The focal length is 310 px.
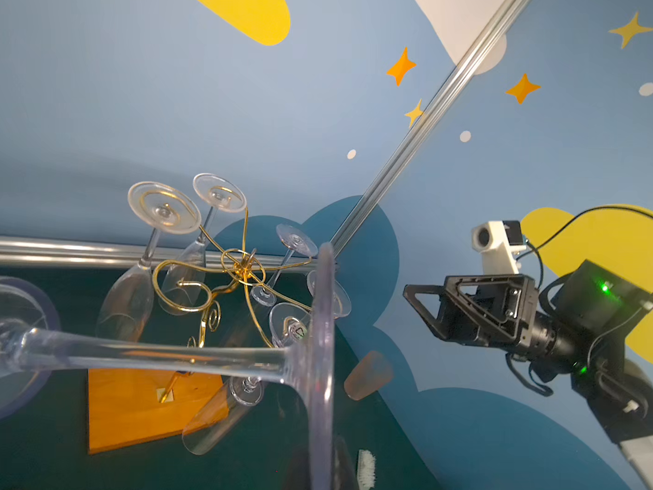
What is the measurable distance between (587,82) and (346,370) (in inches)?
30.17

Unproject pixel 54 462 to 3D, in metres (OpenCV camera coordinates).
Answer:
(-0.349, 0.260, 0.364)

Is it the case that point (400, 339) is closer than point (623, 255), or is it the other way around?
point (623, 255)

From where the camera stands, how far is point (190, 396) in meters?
0.503

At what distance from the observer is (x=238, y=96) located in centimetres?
53.5

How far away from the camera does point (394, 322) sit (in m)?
0.862

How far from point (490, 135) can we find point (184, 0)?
0.641 m

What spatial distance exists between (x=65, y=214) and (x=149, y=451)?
38.4 centimetres

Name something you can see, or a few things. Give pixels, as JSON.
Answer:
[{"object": "wine glass", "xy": [166, 354]}]

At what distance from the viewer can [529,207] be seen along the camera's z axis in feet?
2.243

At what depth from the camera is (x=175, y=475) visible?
0.429 metres

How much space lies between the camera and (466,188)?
2.512 ft

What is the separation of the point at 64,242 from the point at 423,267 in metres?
0.771

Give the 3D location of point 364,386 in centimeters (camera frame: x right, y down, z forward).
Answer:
(9.2, 32.3, 73.1)

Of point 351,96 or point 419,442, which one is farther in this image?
point 419,442

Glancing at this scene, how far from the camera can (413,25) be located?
0.624m

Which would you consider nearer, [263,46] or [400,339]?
[263,46]

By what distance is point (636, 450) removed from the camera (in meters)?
0.307
